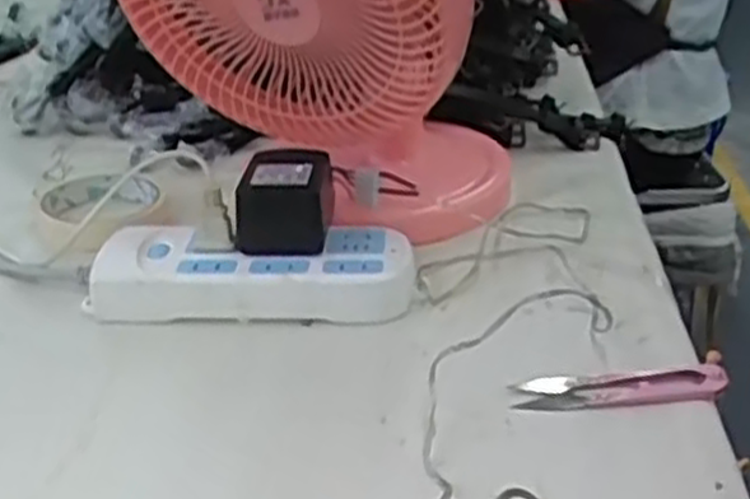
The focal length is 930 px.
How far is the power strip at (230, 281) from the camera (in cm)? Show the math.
Endpoints: (90, 275), (416, 275)
Actual size ≈ 19.4 cm
Size in pixels = 416 − 90 = 326 px
Distance from the camera = focal length × actual size / size in pixels = 930 × 19.4 / 326 = 55.3 cm
